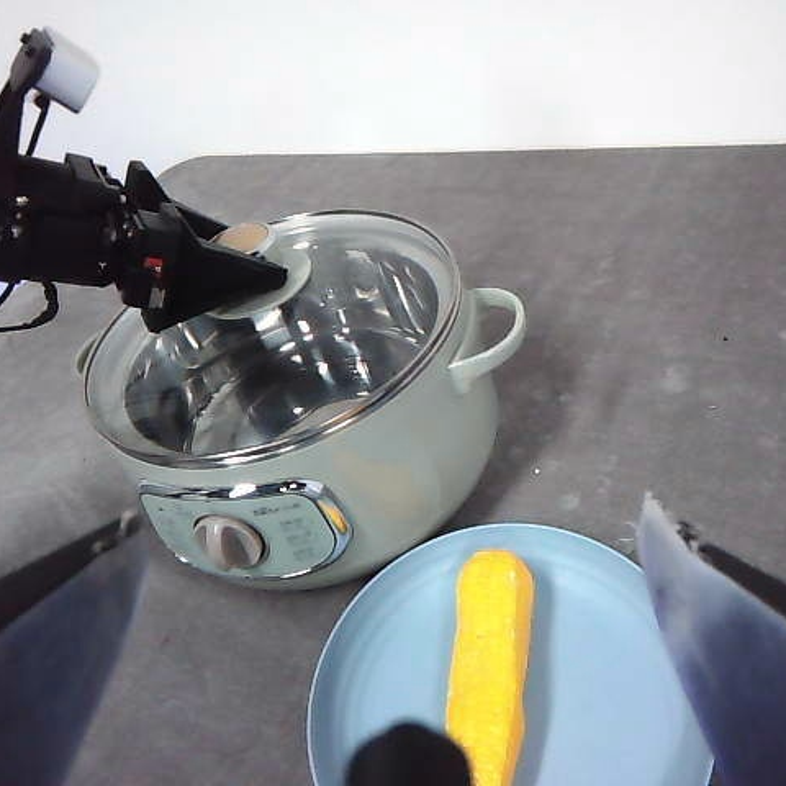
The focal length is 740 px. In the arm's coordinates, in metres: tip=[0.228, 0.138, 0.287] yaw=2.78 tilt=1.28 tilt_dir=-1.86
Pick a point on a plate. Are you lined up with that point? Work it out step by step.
Plate: at (608, 713)
Spot straight below the gripper: below the image
Offset right in the image ≈ 0.051 m
Offset up in the image ≈ 0.098 m
Image right, in the arm's axes = (cos(yaw), sin(yaw)) = (cos(2.78), sin(2.78)) = (-0.935, 0.354)
Image up, in the arm's axes = (-sin(yaw), cos(yaw)) = (-0.354, -0.935)
Move = offset right · image right + offset up · image up = 0.051 · (-0.935, 0.354) + 0.098 · (-0.354, -0.935) = (-0.082, -0.074) m
New position = tip + move = (0.228, 0.138) + (-0.082, -0.074) = (0.146, 0.064) m
Length of the move = √((-0.082)² + (-0.074)²) = 0.110 m
Lined up (within 0.02 m)? 0.110 ≥ 0.02, so no
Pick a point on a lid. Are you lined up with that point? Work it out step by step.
Lid: at (248, 380)
Spot straight below the gripper: below the image
Offset right in the image ≈ -0.161 m
Offset up in the image ≈ 0.353 m
Image right, in the arm's axes = (cos(yaw), sin(yaw)) = (cos(2.78), sin(2.78)) = (-0.935, 0.354)
Image up, in the arm's axes = (-sin(yaw), cos(yaw)) = (-0.354, -0.935)
Move = offset right · image right + offset up · image up = -0.161 · (-0.935, 0.354) + 0.353 · (-0.354, -0.935) = (0.026, -0.387) m
New position = tip + move = (0.228, 0.138) + (0.026, -0.387) = (0.254, -0.249) m
Length of the move = √(0.026² + (-0.387)²) = 0.388 m
Lined up (within 0.02 m)? 0.388 ≥ 0.02, so no
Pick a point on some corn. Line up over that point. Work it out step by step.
Corn: at (495, 582)
Spot straight below the gripper: below the image
Offset right in the image ≈ 0.006 m
Offset up in the image ≈ 0.155 m
Image right, in the arm's axes = (cos(yaw), sin(yaw)) = (cos(2.78), sin(2.78)) = (-0.935, 0.354)
Image up, in the arm's axes = (-sin(yaw), cos(yaw)) = (-0.354, -0.935)
Move = offset right · image right + offset up · image up = 0.006 · (-0.935, 0.354) + 0.155 · (-0.354, -0.935) = (-0.060, -0.143) m
New position = tip + move = (0.228, 0.138) + (-0.060, -0.143) = (0.168, -0.005) m
Length of the move = √((-0.060)² + (-0.143)²) = 0.155 m
Already lined up (within 0.02 m)? 0.155 ≥ 0.02, so no
